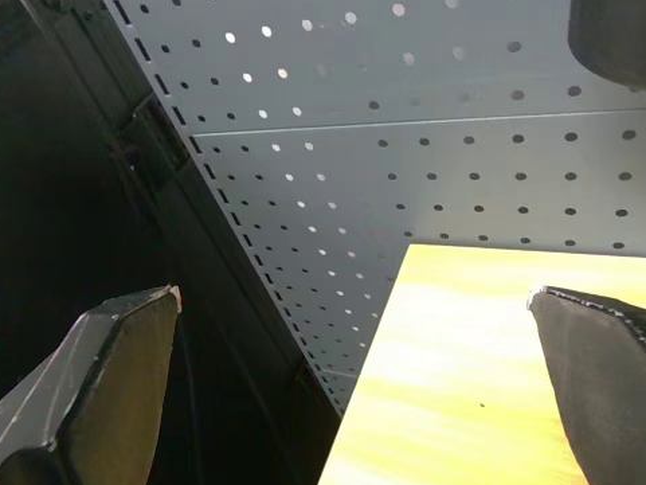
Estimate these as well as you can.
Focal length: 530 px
Estimate depth: pixel x=418, y=39.
Answer:
approx. 0.27 m
Pixel x=607, y=239 is how far from the camera?
Answer:
approx. 0.31 m
Of pixel x=157, y=386 and pixel x=403, y=28, which is a longer way from the camera?
Answer:
pixel x=403, y=28
Is pixel x=427, y=359 in excess of 0.2 m from the lens? Answer yes or no.
Answer:
yes
Are the camera and pixel x=245, y=148 separated by more than 0.83 m? Answer yes or no.
Answer:
no
Is pixel x=314, y=128 more distant from the camera than 0.8 m? Answer yes or no.
Answer:
no
How long would a straight line from pixel x=245, y=148 to pixel x=427, y=359 be?
Answer:
approx. 0.20 m
